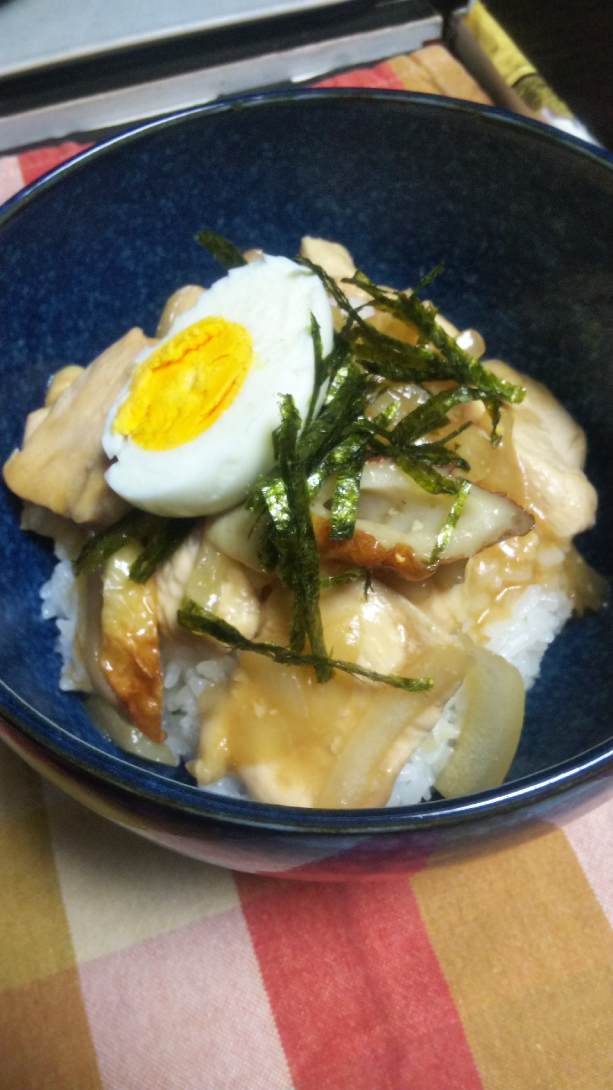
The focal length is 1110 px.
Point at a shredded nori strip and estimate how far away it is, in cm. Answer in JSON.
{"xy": [297, 538], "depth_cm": 18.8}
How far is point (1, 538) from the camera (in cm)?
22.7
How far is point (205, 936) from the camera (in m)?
0.203
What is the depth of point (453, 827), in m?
0.161
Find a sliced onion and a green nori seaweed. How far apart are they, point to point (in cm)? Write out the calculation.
Sliced onion: pixel (385, 730), depth ≈ 19.0 cm
Green nori seaweed: pixel (280, 653), depth ≈ 19.0 cm
Offset across the image ≈ 2.2 cm
Depth offset = 19.0 - 19.0 = 0.0 cm
Total distance = sqrt(offset across the image^2 + depth offset^2) = sqrt(2.2^2 + 0.0^2) = 2.2 cm
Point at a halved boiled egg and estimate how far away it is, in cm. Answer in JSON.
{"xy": [216, 391], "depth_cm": 20.8}
